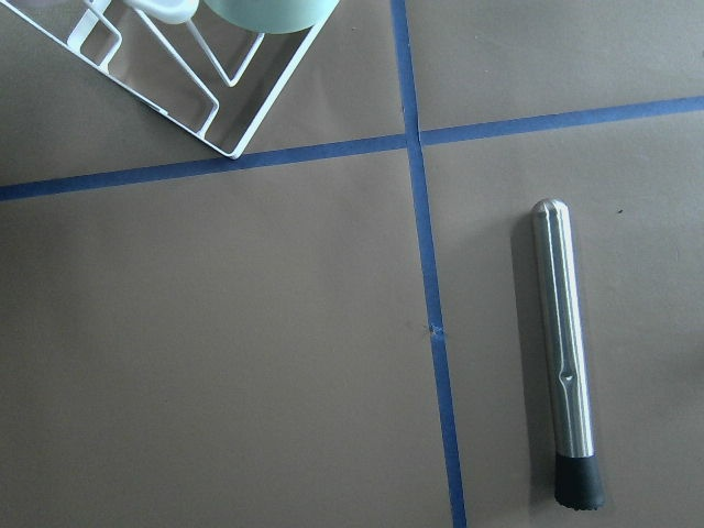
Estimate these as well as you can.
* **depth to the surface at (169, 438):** 36 centimetres
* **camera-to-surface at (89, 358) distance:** 36 centimetres
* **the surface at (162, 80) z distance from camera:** 34 centimetres
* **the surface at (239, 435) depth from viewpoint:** 36 centimetres
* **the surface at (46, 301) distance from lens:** 35 centimetres
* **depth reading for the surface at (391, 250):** 35 centimetres
